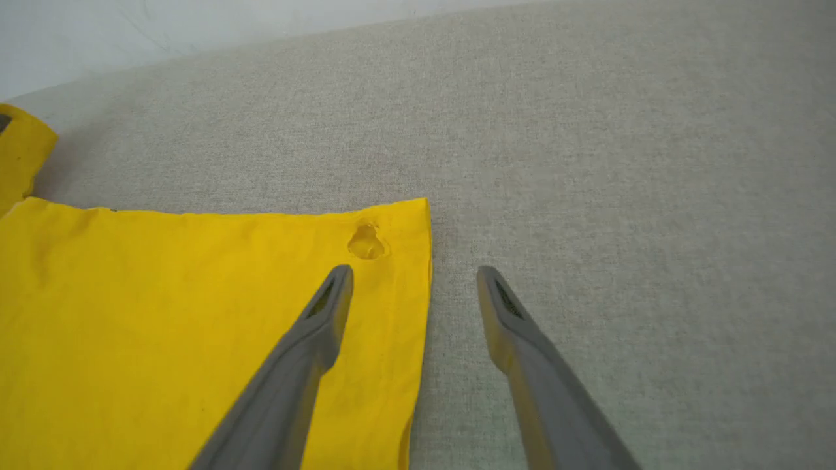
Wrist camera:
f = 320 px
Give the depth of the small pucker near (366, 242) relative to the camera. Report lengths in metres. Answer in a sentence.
The distance from the camera to the small pucker near (366, 242) is 0.164 metres.
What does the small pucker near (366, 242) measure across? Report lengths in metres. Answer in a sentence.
Measured across, the small pucker near (366, 242) comes to 0.019 metres.
